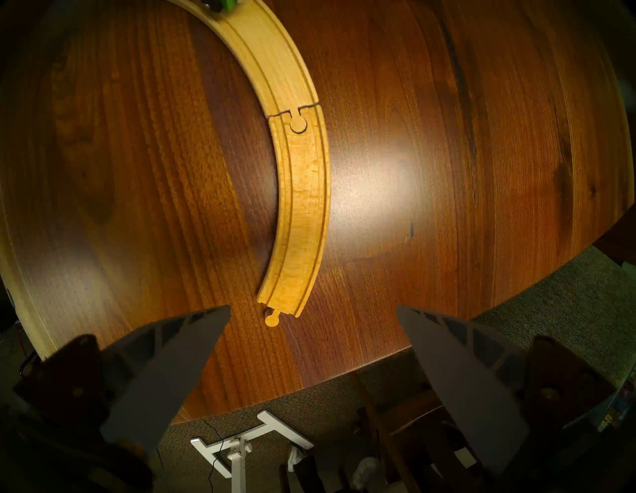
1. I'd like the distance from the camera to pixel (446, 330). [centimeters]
7.7
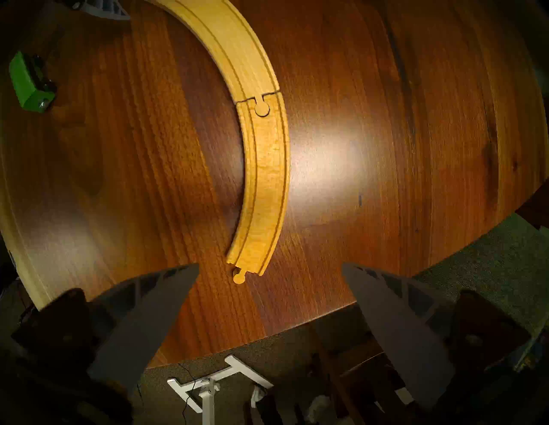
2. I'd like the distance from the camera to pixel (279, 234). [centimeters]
19.9
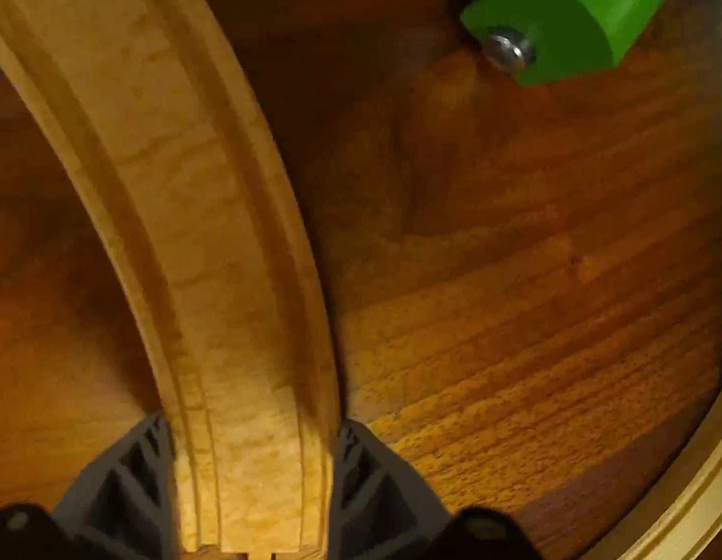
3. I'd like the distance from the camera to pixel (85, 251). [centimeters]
9.8
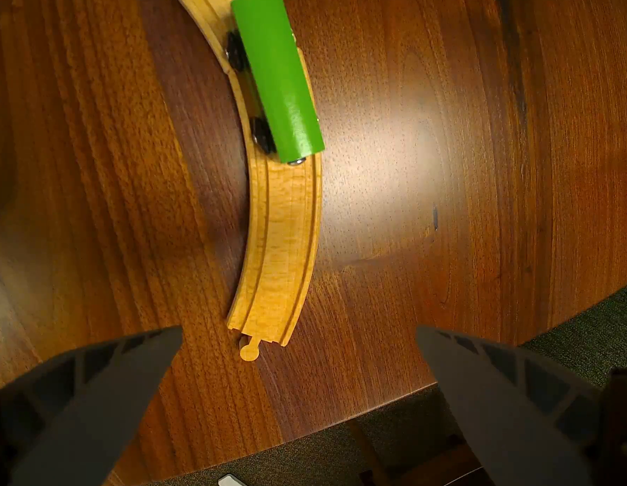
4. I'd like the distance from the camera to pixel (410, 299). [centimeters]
23.8
